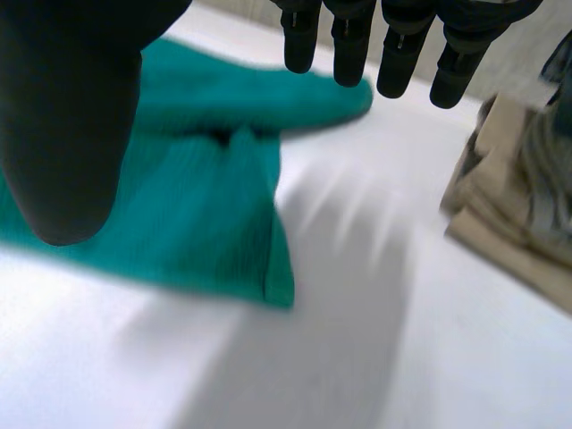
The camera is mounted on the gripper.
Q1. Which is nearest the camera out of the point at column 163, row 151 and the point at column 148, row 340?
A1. That would be the point at column 148, row 340.

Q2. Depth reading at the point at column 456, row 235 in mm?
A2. Its depth is about 247 mm.

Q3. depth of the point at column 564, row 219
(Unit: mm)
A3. Looks like 192 mm.

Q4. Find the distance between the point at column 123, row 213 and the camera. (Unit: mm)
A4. Roughly 202 mm.

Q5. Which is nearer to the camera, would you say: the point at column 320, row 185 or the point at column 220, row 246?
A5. The point at column 220, row 246, I think.

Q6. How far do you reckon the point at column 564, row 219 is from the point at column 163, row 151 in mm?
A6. Just about 253 mm.

